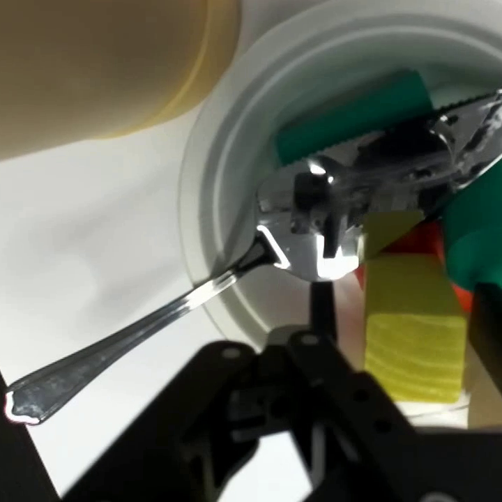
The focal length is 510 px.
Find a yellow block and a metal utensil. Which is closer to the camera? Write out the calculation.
Yellow block: at (415, 349), depth: about 14.9 cm
Metal utensil: at (321, 194), depth: about 18.4 cm
Depths: 14.9 < 18.4
Closer to the camera: yellow block
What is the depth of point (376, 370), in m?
0.15
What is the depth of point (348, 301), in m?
0.23
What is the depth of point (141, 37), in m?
0.13
